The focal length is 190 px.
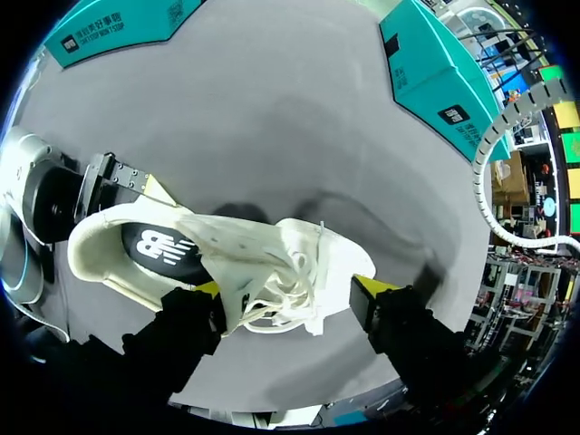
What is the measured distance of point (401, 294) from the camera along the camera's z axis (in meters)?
0.075

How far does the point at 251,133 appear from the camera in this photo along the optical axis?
0.207 metres

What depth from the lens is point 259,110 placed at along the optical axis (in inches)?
8.23

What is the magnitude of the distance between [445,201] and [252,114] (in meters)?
0.391

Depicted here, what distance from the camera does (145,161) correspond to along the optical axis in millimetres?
171

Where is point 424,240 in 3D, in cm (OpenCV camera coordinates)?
(23.6, 5.8, 28.7)

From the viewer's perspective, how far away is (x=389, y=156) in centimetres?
26.2

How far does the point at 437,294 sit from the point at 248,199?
435 millimetres

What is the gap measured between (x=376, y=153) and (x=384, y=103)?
10.3 centimetres

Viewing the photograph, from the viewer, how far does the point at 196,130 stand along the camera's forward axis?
0.617 ft

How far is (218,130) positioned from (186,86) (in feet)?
0.284

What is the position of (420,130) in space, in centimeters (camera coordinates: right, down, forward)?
(24.1, -14.8, 28.9)

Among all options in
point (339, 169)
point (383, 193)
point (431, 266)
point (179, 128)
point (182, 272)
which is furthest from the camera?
point (431, 266)

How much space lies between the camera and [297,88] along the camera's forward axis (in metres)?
0.222

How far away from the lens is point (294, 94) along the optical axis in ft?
0.726

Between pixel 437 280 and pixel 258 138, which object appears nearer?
pixel 258 138

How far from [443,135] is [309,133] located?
0.332m

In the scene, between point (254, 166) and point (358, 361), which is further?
point (358, 361)

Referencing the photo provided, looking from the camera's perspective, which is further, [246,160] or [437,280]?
[437,280]

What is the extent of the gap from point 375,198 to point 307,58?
0.236m

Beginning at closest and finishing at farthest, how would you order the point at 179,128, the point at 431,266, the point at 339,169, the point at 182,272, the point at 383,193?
the point at 182,272 → the point at 179,128 → the point at 339,169 → the point at 383,193 → the point at 431,266

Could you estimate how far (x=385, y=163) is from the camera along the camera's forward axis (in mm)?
259

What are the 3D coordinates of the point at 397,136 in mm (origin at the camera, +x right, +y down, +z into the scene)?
(171, -119, 269)
